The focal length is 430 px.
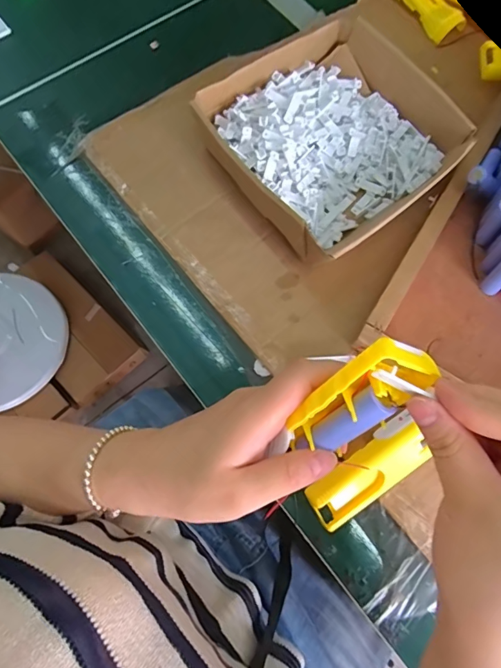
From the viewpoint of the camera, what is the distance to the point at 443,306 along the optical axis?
0.433 m

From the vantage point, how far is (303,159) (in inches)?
17.85

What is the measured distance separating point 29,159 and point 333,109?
0.353 meters

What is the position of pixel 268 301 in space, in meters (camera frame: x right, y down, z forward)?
(0.019, -0.033, 0.443)

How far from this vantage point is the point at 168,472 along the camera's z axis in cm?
24.9

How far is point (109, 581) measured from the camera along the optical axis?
9.35 inches

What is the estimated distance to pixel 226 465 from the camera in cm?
23.2

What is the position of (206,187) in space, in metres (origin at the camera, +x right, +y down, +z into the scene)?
(-0.050, -0.166, 0.485)

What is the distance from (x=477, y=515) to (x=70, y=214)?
1.558 feet

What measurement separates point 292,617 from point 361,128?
52.0cm

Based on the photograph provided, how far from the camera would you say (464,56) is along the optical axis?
555mm

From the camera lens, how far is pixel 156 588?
26.3 cm

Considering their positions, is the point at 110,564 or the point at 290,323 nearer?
the point at 110,564

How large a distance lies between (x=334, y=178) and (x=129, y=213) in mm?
228

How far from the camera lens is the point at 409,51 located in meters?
0.560

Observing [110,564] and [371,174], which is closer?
[110,564]

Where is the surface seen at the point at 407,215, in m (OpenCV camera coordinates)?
(0.173, -0.130, 0.473)

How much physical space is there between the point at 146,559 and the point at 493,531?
213 mm

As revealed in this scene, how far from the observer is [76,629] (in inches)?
8.24

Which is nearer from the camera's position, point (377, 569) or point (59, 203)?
point (377, 569)

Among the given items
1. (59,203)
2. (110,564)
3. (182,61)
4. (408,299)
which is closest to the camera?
(110,564)

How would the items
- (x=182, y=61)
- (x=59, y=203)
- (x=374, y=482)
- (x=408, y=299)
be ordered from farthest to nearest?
(x=182, y=61) → (x=59, y=203) → (x=408, y=299) → (x=374, y=482)

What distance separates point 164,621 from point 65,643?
0.197 ft
